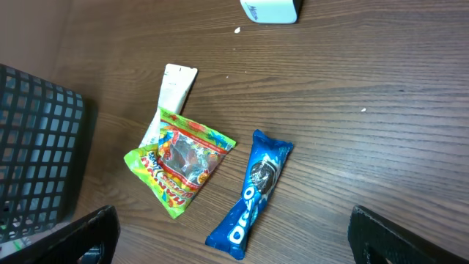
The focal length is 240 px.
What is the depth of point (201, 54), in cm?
47.5
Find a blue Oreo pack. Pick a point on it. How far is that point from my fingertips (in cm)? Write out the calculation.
Where the fingertips would meet: pixel (231, 218), depth ≈ 9.5 cm
Blue Oreo pack: pixel (227, 238), depth ≈ 33.0 cm
Ahead = object depth - fingertip depth = 33.0 - 9.5 = 23.5 cm
Right of the fingertips ≈ -0.6 cm
Down from the fingertips ≈ 11.5 cm
Straight-line distance = √(ahead² + right² + down²) = √(23.5² + (-0.6)² + 11.5²) = 26.2 cm
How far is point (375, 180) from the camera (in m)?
0.29
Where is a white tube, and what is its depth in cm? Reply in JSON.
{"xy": [179, 74], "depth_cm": 47.3}
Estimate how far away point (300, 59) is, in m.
0.37
